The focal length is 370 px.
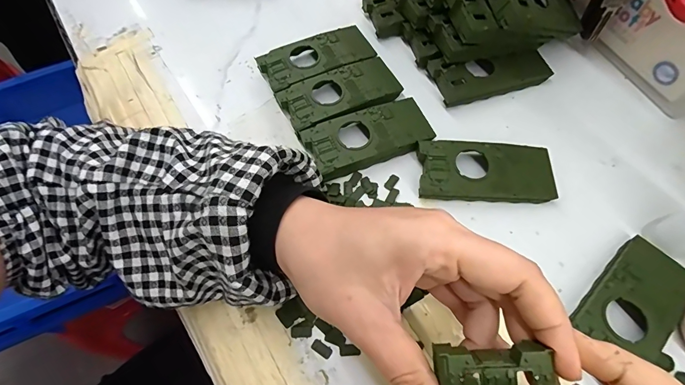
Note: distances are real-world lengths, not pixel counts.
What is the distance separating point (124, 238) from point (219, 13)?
0.271 m

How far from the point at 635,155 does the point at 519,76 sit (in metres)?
0.116

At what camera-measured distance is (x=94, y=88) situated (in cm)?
35.9

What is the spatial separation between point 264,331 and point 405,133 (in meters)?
0.186

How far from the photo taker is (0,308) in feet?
1.344

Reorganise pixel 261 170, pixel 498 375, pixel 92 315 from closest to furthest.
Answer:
pixel 498 375 → pixel 261 170 → pixel 92 315

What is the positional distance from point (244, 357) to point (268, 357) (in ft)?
0.054

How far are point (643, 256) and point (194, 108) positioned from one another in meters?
0.378

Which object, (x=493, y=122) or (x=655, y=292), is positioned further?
(x=493, y=122)

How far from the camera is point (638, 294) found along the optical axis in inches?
9.55

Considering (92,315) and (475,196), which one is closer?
(475,196)

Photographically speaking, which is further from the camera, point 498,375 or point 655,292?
point 655,292

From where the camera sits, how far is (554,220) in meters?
0.288

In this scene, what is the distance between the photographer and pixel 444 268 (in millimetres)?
156

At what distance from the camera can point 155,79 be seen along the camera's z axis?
0.350 metres

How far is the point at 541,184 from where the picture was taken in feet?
0.932

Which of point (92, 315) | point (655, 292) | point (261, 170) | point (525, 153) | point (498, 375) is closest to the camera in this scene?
point (498, 375)

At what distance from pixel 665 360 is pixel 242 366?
0.278m

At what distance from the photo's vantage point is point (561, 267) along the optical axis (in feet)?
0.889

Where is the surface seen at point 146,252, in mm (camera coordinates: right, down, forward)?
(-121, 37, 229)

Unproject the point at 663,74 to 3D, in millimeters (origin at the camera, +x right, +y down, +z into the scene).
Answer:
(274, -101, 316)

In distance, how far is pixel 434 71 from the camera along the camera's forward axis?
1.086 ft

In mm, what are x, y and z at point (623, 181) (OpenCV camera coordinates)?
(227, -9, 299)
